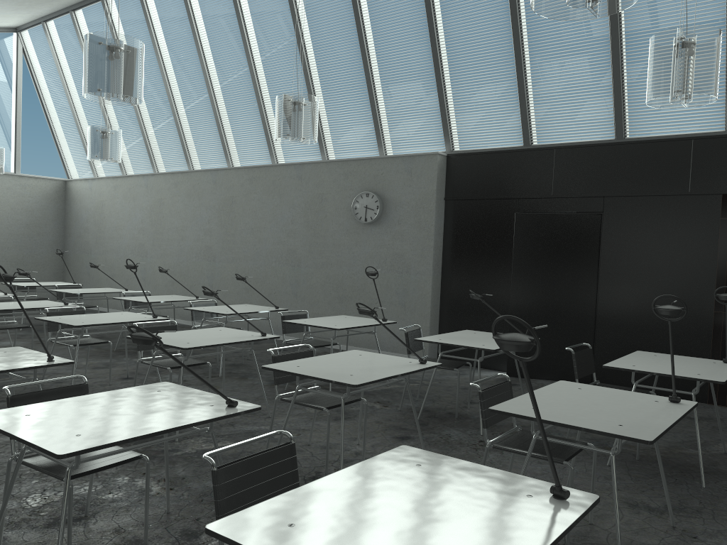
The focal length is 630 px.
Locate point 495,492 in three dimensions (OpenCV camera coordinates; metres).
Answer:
(0.39, 0.65, 1.87)

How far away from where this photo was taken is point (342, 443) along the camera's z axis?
341cm

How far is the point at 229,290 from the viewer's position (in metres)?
9.71

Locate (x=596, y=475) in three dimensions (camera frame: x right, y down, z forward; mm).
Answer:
(1454, 1268, 3926)

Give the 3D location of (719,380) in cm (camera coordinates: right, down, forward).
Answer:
(211, 64, 374)

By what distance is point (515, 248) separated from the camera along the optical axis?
22.5 ft

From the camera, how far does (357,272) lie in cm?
819

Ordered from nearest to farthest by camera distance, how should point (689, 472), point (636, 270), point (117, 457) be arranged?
1. point (117, 457)
2. point (689, 472)
3. point (636, 270)

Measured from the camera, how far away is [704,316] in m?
5.97

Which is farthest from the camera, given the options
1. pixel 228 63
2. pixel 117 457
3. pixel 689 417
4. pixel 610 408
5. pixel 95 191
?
pixel 95 191

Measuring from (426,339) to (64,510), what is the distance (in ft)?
10.5

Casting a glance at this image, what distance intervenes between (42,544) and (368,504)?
1877 millimetres

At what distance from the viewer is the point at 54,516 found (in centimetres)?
308

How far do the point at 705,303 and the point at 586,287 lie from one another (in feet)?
3.72

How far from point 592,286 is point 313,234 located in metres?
3.76

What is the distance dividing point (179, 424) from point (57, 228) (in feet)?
38.0

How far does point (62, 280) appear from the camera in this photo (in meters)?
12.7

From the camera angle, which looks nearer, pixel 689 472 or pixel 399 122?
pixel 689 472

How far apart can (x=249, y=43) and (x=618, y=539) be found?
26.6ft

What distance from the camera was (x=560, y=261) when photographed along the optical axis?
6728 millimetres

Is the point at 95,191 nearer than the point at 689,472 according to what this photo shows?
No

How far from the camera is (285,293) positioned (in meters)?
9.00
